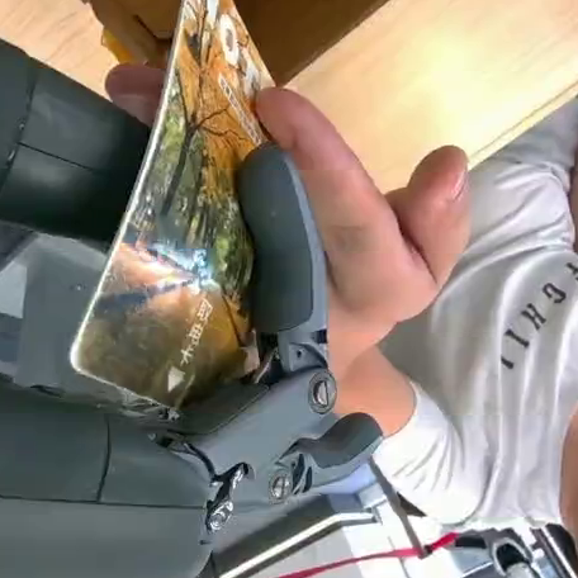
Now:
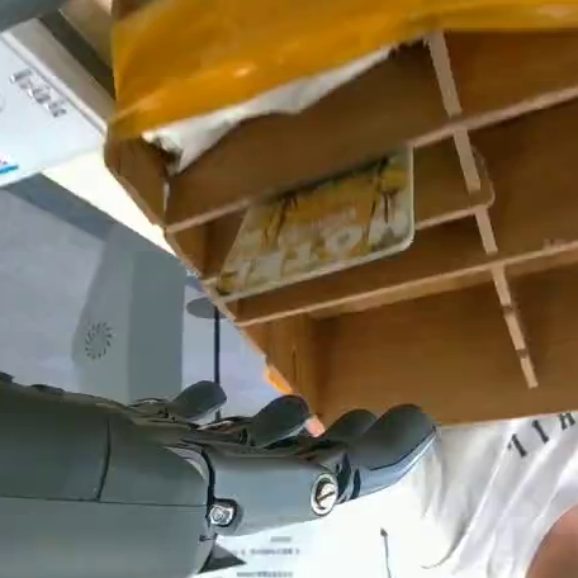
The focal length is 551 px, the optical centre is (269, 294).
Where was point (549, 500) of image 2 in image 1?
[555, 403]
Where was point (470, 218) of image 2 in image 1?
out of view
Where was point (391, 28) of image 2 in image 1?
out of view
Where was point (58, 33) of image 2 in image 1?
out of view
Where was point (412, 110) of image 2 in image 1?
out of view
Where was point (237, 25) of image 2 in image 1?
out of view
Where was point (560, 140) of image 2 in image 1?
out of view
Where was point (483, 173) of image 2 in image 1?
out of view
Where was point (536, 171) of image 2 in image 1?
out of view
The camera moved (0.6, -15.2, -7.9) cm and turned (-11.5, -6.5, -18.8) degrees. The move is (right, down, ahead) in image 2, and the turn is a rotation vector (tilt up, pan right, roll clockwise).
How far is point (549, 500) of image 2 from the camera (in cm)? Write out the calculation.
In image 1: (555, 403)
Lens distortion: small
Corrected for the turn = (555, 403) rotated by (11.5, 6.5, 18.8) degrees = (591, 395)
Shift in y = 395 - 500 = -105 px
Pixels from centre = 395 - 294 = 101 px
Depth = (focal length * move down - pixels from centre * move ahead) / shift = (551 * (-15.2) - 101 * (-7.9)) / (-105) = (-8375.2 - (-797.9)) / (-105) = -7577.3 / (-105) = 72.2 cm
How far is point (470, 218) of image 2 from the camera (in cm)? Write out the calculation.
In image 1: out of view, so can't triangulate
Estimated depth: about 18.5 cm
